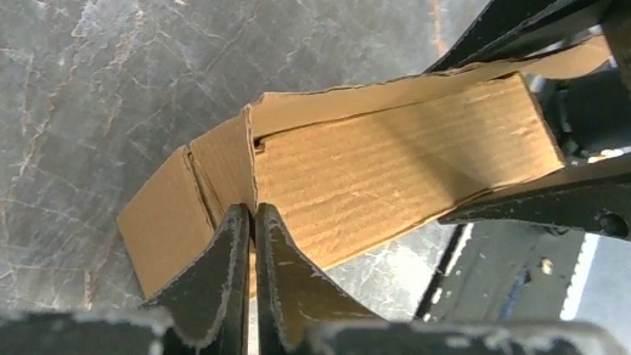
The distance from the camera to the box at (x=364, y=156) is 19.1 cm.
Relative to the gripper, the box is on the right.
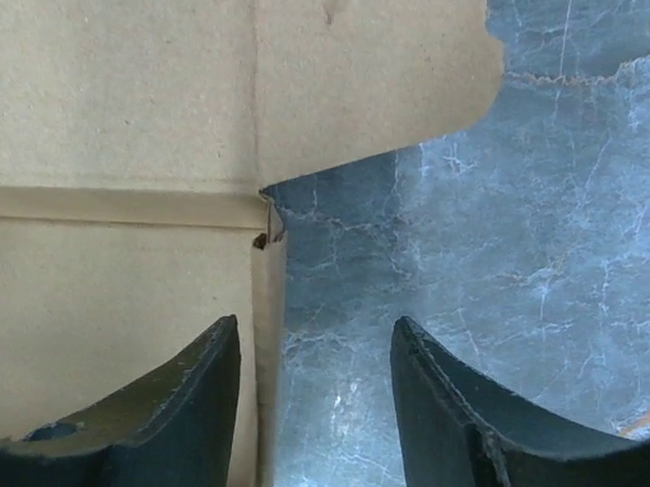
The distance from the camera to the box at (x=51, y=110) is 15.7 cm.
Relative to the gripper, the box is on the left.
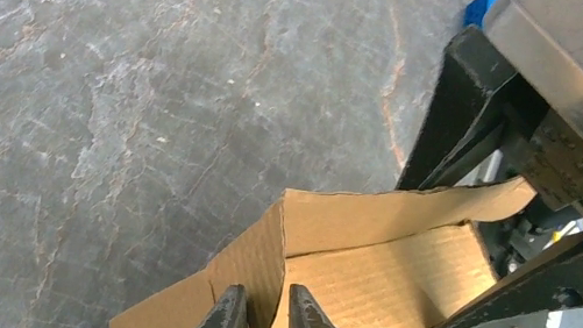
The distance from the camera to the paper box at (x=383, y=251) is 22.7 cm.
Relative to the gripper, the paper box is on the right.
